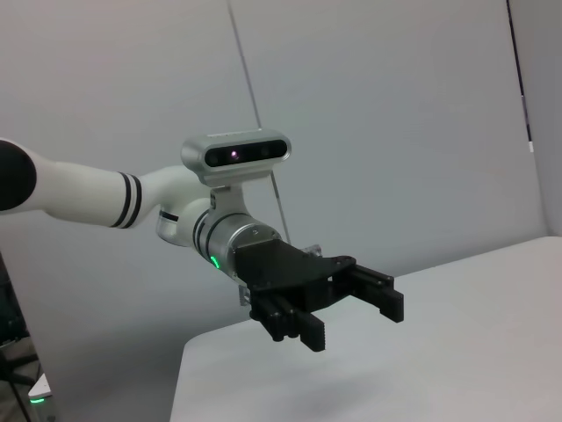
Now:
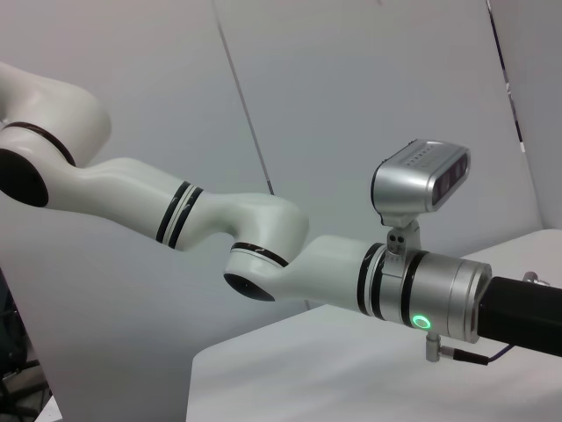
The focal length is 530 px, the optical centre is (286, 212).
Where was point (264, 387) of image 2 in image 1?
[253, 380]
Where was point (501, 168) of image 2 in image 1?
[508, 171]
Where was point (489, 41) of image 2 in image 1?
[505, 41]
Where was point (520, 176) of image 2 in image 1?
[527, 181]
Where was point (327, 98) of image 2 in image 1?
[335, 90]
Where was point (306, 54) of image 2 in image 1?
[316, 44]
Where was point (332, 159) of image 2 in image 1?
[336, 153]
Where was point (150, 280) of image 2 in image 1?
[146, 264]
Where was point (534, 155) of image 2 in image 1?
[543, 160]
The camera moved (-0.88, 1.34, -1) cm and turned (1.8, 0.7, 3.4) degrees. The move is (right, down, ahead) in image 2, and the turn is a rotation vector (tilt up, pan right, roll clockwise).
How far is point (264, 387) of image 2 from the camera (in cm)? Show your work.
Same point in image 1: (253, 380)
Lens distortion: small
Corrected for the turn = (253, 380) rotated by (-1.8, -0.7, -3.4) degrees = (257, 401)
Disparity in y = 401 - 387 = 14 px
Pixels from centre = 401 - 212 = 189 px
Depth = (focal length · move down - pixels from centre · move ahead) / disparity = (530 · 1.34 - 189 · (-1)) / 14 = (710.2 - (-189)) / 14 = 899.2 / 14 = 64.2 cm
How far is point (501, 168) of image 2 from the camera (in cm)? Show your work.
Same point in image 1: (508, 171)
Lens distortion: small
Corrected for the turn = (508, 171) rotated by (-1.8, -0.7, -3.4) degrees = (498, 175)
Disparity in y = 175 - 168 = 7 px, too small to triangulate
Depth ≈ 88.5 cm
